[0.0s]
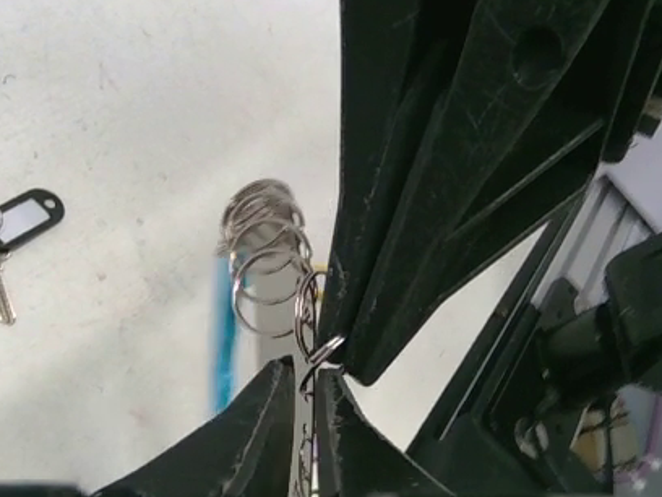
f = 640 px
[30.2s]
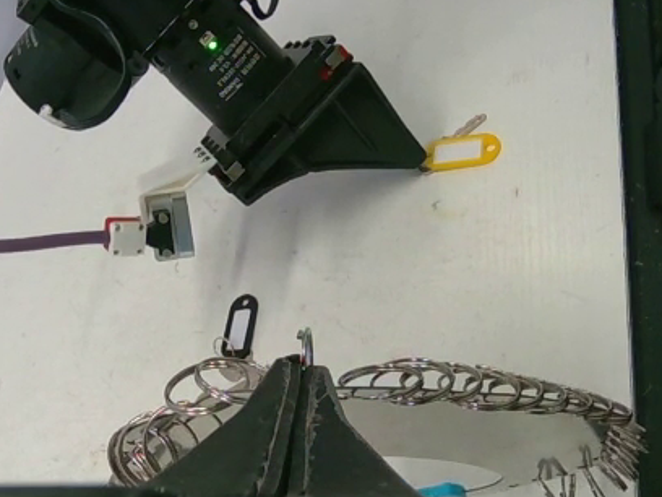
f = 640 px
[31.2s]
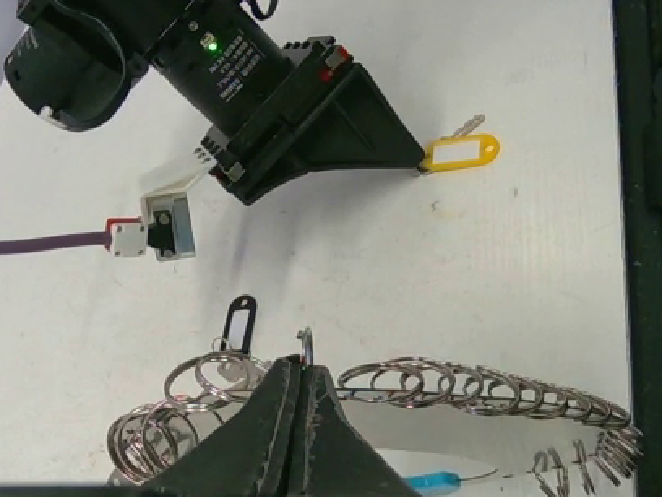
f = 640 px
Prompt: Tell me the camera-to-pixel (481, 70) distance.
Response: 43.4cm.

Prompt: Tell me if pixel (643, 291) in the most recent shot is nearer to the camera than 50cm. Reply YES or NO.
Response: YES.

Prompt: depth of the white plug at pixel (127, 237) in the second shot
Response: 35.3cm.

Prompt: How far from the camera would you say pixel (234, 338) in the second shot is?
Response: 42.5cm.

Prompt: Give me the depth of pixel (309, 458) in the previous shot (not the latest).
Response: 8.7cm.

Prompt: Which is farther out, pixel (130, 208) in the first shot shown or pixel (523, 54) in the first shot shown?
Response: Pixel (130, 208) in the first shot shown.

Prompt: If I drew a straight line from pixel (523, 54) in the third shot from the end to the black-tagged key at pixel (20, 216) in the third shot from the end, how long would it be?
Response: 28.4cm.

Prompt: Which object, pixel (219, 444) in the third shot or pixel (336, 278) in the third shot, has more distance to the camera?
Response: Pixel (336, 278) in the third shot.

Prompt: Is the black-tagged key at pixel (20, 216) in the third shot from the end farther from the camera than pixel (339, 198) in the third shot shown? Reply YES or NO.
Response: NO.

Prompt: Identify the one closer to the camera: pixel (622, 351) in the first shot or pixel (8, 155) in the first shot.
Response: Pixel (8, 155) in the first shot.

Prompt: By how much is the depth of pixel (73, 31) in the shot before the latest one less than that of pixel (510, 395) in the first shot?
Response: 12.3cm.

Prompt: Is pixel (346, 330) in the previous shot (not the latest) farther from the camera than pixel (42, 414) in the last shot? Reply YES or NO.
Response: NO.

